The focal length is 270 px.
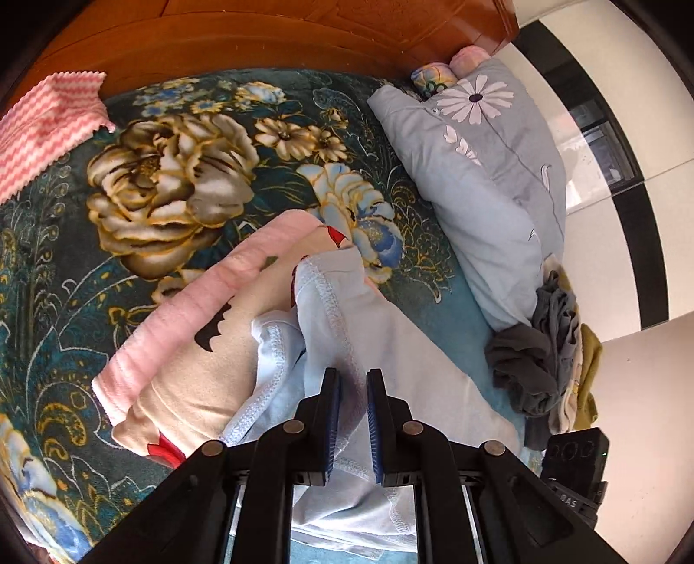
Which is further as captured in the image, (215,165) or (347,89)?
(347,89)

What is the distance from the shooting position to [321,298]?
0.12m

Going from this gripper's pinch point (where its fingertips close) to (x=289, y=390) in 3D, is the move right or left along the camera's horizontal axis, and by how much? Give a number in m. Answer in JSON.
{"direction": "left", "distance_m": 0.032}

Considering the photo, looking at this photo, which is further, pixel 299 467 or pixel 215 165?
pixel 215 165

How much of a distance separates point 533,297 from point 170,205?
642 mm

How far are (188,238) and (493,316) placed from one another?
1.731ft

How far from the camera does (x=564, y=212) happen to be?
62.4 cm

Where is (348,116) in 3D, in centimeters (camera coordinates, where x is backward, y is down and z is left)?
(-41.4, -35.8, 0.6)

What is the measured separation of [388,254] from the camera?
0.38 meters

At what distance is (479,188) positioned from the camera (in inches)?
15.41

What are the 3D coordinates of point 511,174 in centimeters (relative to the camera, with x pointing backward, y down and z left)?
(-60.4, -38.0, -46.7)

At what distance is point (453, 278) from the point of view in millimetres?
470

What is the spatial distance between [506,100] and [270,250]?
33.72 inches

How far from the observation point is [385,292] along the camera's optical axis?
355 millimetres

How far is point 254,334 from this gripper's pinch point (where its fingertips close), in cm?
5.6

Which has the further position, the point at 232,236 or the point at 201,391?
the point at 232,236

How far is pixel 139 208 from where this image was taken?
0.19 meters

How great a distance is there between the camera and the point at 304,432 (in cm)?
7.4

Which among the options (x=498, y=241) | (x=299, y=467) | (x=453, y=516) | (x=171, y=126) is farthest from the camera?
(x=498, y=241)

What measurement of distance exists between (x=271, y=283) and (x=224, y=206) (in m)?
0.15

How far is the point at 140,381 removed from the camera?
0.427 ft

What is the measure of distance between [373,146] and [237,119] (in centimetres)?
25.6

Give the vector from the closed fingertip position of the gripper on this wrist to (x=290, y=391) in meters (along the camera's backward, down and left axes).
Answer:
(-0.001, 0.010, 0.031)

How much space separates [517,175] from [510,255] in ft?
1.28

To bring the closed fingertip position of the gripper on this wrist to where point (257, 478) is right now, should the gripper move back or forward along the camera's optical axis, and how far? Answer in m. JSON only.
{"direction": "back", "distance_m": 0.077}

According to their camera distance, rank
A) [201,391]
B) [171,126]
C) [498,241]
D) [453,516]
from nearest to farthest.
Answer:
[453,516] → [201,391] → [171,126] → [498,241]

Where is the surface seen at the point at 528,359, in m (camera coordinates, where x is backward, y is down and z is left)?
(-0.427, 0.106, -0.344)
